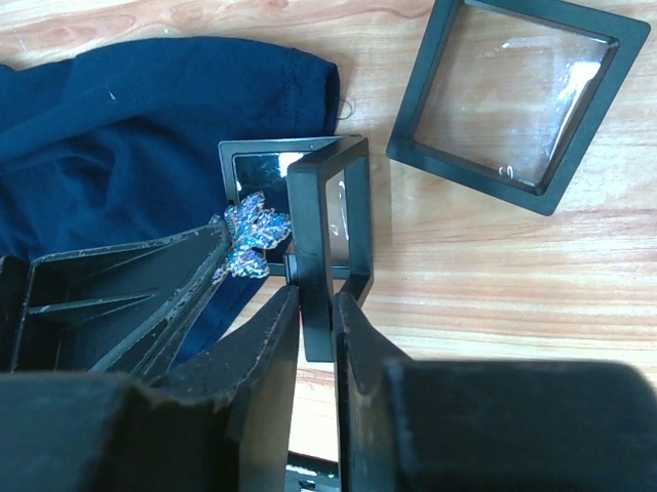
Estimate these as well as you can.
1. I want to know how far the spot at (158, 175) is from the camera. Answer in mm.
239 millimetres
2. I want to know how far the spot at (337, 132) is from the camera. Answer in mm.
205 millimetres
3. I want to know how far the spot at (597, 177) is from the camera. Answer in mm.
172 millimetres
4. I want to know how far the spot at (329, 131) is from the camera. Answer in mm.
203 millimetres
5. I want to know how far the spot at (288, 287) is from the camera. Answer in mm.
142 millimetres
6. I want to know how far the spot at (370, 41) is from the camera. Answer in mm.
186 millimetres
